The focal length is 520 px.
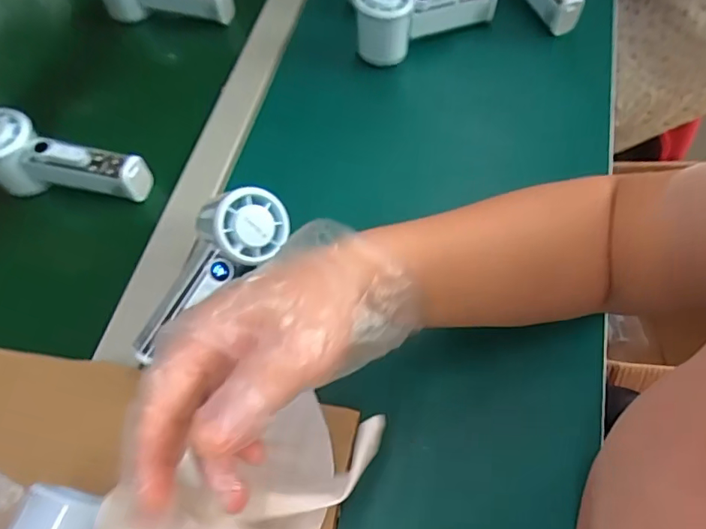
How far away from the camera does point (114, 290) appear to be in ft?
1.830

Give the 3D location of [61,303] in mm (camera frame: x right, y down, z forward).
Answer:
(-300, 43, 562)

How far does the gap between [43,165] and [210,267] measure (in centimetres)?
21.3

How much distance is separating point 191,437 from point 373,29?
0.440m

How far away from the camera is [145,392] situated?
0.719 ft

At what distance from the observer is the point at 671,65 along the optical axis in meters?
0.769

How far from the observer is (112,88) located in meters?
1.299

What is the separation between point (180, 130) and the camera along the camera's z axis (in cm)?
139.0

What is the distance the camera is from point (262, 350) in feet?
0.723

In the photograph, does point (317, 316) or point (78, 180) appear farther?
point (78, 180)

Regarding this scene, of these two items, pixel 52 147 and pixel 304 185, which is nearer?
pixel 52 147

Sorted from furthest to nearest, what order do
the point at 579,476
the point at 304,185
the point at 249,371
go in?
the point at 304,185, the point at 579,476, the point at 249,371

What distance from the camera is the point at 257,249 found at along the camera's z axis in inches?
15.76

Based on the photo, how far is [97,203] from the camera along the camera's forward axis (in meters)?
0.520

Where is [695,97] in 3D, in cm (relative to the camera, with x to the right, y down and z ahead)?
(53.3, -25.7, 79.5)

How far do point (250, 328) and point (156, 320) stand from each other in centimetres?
19.0

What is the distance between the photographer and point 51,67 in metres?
1.208

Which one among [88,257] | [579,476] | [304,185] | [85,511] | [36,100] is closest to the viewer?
[85,511]

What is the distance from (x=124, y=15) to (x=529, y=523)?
68.0 centimetres

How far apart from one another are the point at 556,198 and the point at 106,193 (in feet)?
1.281

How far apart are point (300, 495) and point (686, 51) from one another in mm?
815

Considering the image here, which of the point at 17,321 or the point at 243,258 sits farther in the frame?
the point at 17,321

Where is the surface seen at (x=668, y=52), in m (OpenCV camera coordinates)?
(0.467, -0.311, 0.767)
